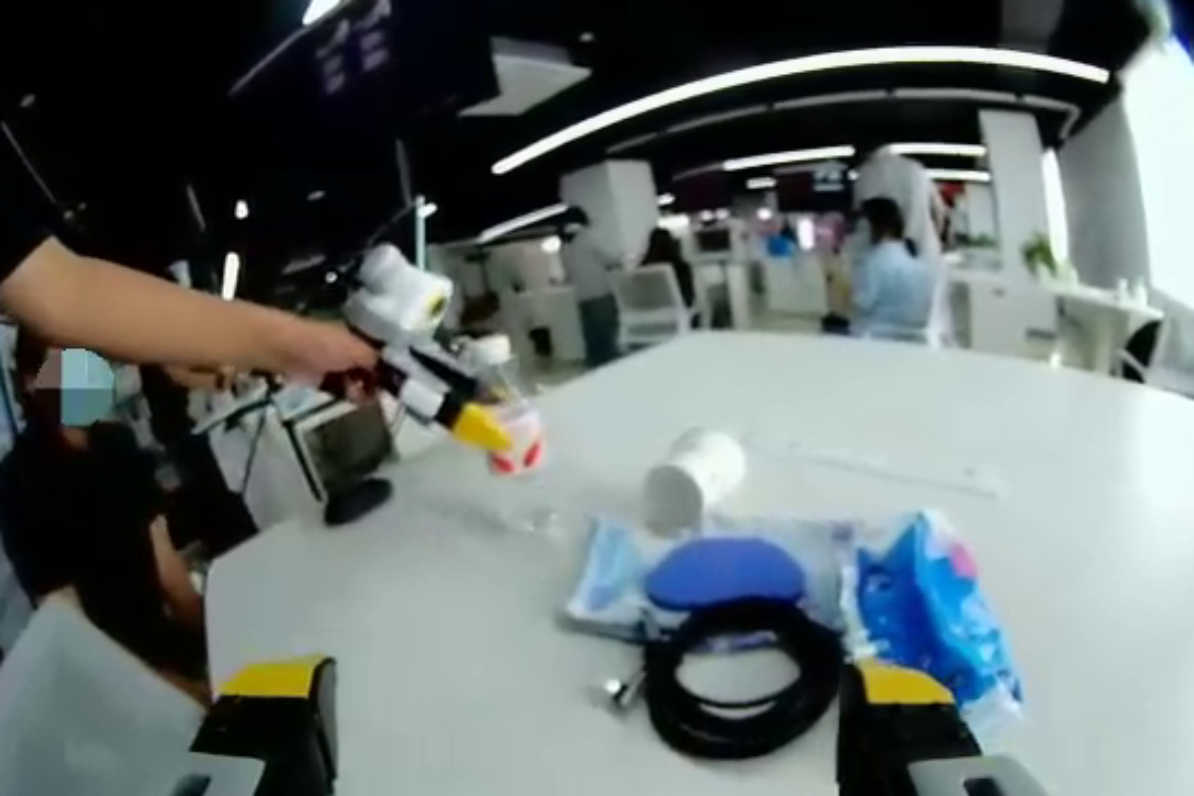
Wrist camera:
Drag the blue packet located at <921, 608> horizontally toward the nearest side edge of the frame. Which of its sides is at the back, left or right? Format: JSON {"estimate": "left"}
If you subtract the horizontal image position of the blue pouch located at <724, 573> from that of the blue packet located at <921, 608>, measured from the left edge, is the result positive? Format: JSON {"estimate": "yes"}
